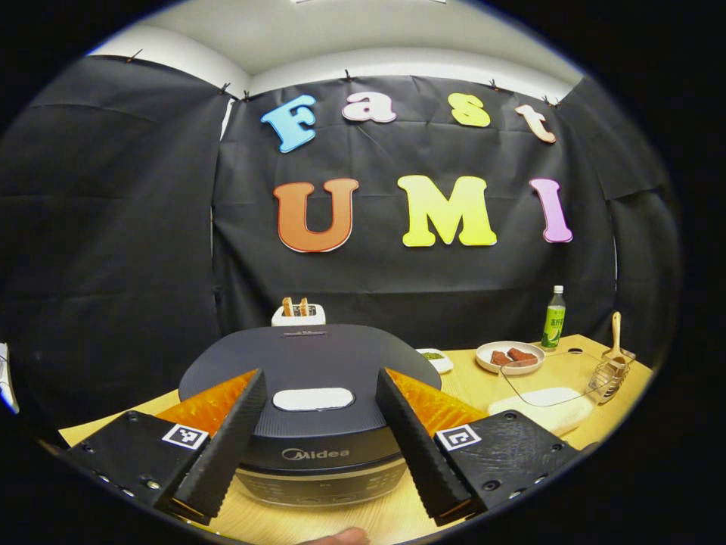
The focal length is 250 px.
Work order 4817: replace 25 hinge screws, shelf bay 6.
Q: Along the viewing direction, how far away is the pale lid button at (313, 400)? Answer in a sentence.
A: In this image, the depth of the pale lid button at (313, 400) is roughly 13 centimeters.
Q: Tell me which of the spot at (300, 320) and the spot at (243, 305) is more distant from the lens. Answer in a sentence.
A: Comparing the spot at (300, 320) with the spot at (243, 305), the object at greater depth is the spot at (243, 305).
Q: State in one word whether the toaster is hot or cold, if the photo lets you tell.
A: Unknown
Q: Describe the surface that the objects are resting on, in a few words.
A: a light wooden tabletop
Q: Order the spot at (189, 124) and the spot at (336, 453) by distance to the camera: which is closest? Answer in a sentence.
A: In this photo, of the spot at (189, 124) and the spot at (336, 453), the one closer to the camera is the spot at (336, 453).
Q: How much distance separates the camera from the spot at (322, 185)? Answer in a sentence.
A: The z-distance from the camera to the spot at (322, 185) is 87 centimeters.
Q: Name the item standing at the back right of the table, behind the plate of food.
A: a green-labelled bottle
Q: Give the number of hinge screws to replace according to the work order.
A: 25 hinge screws
